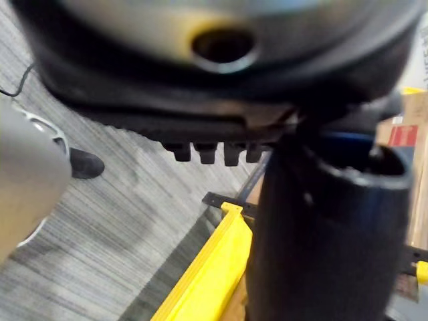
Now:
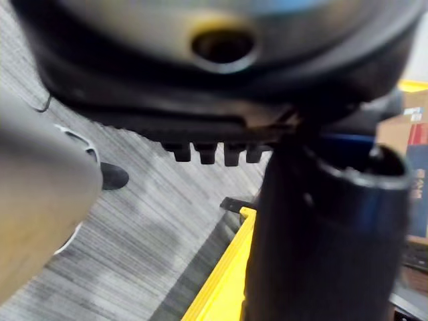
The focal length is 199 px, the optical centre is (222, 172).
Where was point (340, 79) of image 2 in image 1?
on the gripper
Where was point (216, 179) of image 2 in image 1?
[199, 173]
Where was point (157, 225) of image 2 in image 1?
[134, 218]
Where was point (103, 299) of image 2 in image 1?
[73, 293]
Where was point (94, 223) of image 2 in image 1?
[64, 213]
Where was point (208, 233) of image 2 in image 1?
[189, 228]
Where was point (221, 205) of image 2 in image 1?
[203, 200]
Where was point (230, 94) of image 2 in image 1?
on the gripper
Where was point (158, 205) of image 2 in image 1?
[135, 197]
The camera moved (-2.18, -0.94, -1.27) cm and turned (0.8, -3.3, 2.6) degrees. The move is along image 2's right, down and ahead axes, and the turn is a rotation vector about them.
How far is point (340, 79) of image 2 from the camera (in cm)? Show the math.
In image 1: it moves with the camera, so can't triangulate
Estimated depth ≈ 4.7 cm
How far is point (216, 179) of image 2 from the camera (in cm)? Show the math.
In image 1: (199, 173)
Lens distortion: small
Without the rotation = (199, 173) rotated by (-0.8, 3.3, -2.6) degrees = (211, 177)
Parallax in x = 211 - 216 = -5 px, too small to triangulate
Estimated depth ≈ 84.7 cm
